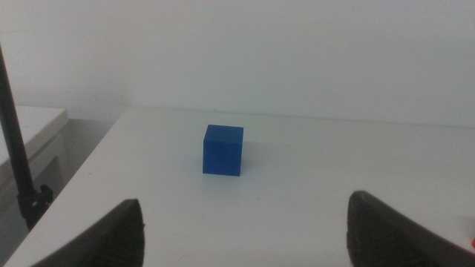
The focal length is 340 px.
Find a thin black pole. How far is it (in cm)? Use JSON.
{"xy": [18, 160], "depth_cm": 43.5}
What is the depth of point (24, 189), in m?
0.446
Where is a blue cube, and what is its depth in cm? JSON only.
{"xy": [223, 150], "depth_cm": 44.2}
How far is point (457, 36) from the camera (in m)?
0.567
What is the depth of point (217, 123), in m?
0.610
